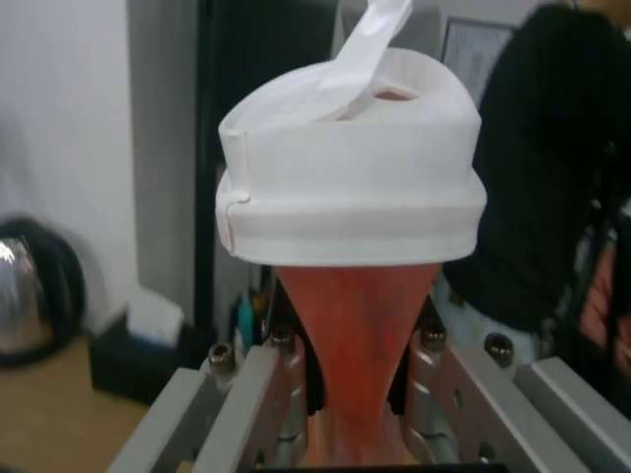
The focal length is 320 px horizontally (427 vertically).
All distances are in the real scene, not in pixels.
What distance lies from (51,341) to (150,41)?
55.5 cm

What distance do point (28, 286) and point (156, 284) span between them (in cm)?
24.4

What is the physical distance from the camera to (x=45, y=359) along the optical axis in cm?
71.3

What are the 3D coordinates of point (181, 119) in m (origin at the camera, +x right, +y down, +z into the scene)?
(-0.322, -0.214, 0.762)

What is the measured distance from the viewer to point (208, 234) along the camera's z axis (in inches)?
30.59

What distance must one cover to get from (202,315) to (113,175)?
0.345 metres

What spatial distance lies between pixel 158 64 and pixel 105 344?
44.6 centimetres

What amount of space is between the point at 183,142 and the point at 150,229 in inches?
6.97

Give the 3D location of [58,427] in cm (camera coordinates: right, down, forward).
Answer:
(-48.9, 26.8, 60.1)

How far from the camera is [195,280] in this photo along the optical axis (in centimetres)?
83.0

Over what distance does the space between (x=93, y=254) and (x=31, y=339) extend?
0.177 meters

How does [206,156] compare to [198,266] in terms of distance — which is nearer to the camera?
[206,156]

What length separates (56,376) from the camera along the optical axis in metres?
0.685

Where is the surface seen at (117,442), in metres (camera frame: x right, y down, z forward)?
(-0.373, 0.288, 0.596)

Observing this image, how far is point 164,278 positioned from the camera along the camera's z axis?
2.688 ft

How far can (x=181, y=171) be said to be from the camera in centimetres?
80.0

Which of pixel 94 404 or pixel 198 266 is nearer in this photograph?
pixel 94 404

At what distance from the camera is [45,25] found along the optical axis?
1.990ft

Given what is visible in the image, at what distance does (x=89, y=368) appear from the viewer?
0.715 metres

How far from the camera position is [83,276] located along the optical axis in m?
0.719
